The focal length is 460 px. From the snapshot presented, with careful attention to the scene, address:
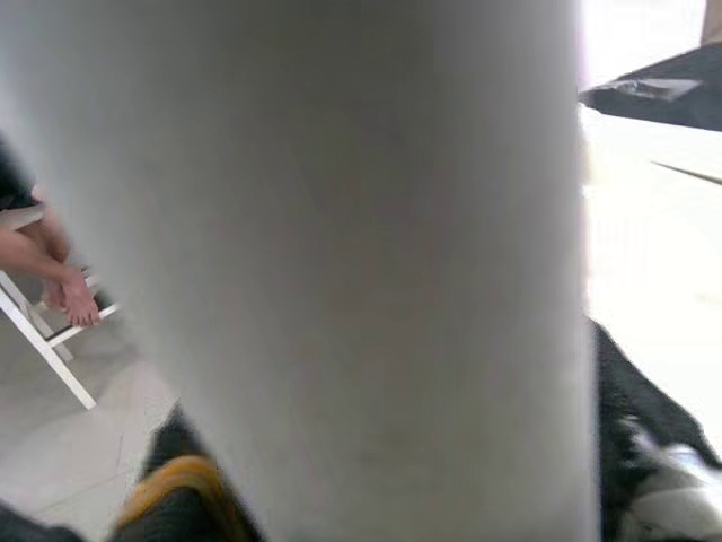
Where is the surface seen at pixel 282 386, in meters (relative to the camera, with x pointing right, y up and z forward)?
(-0.010, -0.014, 0.054)

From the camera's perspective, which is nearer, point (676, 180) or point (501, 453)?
point (501, 453)

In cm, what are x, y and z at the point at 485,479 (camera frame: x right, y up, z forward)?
(1.6, -2.9, 6.2)

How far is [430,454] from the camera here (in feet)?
0.19

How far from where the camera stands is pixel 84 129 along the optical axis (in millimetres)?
45

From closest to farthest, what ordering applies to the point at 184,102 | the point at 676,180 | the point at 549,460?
the point at 184,102 < the point at 549,460 < the point at 676,180

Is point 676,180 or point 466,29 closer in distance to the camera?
point 466,29

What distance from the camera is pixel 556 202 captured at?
0.05 m

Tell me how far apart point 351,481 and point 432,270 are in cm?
3.2

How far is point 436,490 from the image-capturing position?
62mm

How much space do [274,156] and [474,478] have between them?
0.161ft

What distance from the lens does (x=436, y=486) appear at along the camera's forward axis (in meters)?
0.06

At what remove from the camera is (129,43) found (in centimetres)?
4.1

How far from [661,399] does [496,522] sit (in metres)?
0.03

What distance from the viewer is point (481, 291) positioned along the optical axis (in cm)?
5.0

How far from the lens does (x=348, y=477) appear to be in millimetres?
60

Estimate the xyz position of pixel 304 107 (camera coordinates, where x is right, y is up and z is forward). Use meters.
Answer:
(-0.006, 0.015, 0.042)

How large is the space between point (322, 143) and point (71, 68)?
2.4cm

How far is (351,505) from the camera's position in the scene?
0.206ft

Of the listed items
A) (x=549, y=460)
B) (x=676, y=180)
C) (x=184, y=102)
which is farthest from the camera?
(x=676, y=180)

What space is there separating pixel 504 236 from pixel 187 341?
0.127 ft

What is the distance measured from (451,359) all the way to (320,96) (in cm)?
3.2
